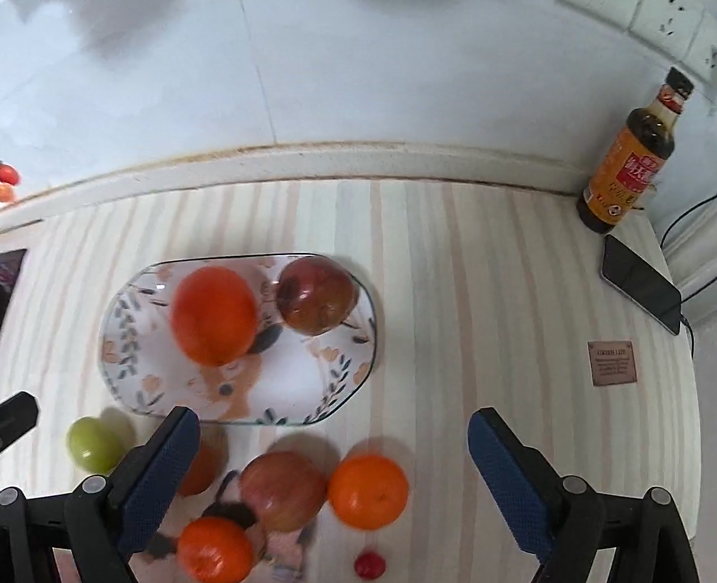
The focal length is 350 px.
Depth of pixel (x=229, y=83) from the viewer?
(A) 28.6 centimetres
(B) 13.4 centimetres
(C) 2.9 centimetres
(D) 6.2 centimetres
A
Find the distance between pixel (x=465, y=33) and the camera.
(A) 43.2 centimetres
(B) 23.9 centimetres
B
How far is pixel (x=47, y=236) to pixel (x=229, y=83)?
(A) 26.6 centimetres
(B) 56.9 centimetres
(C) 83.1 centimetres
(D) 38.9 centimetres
D
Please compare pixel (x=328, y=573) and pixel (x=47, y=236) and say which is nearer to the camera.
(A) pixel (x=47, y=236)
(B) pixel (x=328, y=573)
B
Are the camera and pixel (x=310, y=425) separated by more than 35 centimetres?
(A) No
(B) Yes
A
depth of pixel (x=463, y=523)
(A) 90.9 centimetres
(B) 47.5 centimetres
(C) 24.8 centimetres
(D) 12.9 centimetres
C
